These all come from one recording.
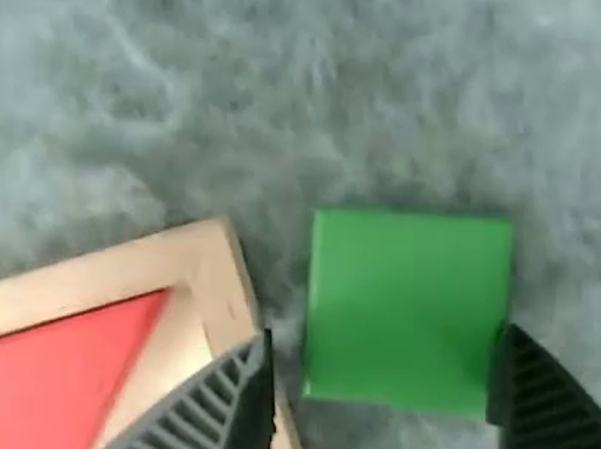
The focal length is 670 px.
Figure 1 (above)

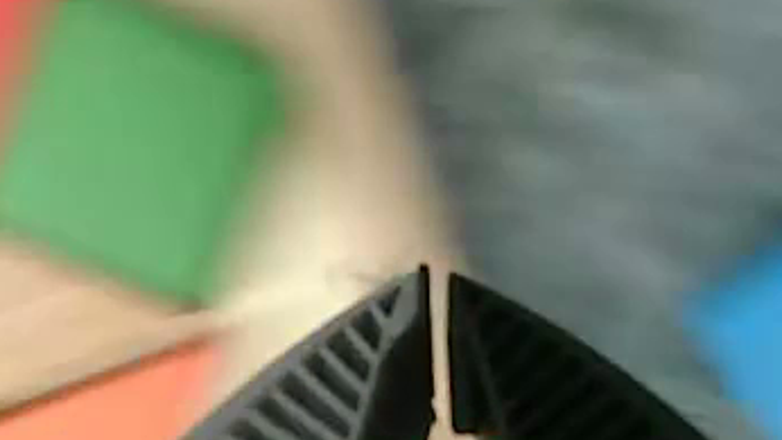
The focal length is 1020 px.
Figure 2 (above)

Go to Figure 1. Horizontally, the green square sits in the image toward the right.
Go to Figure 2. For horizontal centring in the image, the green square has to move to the right.
